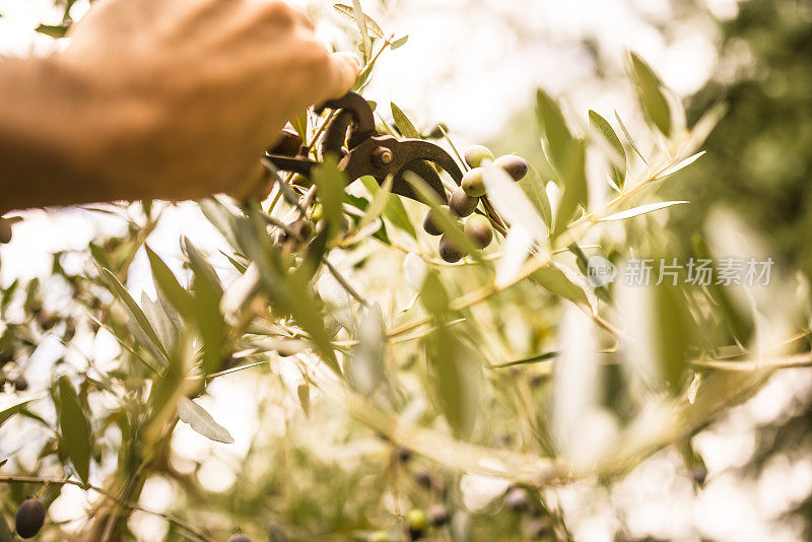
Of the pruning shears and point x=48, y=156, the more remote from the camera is the pruning shears.
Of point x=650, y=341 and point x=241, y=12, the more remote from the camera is point x=241, y=12.
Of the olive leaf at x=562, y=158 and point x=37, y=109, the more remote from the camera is the olive leaf at x=562, y=158.
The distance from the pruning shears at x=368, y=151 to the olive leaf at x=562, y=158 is 12 centimetres.
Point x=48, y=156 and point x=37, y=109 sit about 2 centimetres from each other.
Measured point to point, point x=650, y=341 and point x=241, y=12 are 24 centimetres apart.
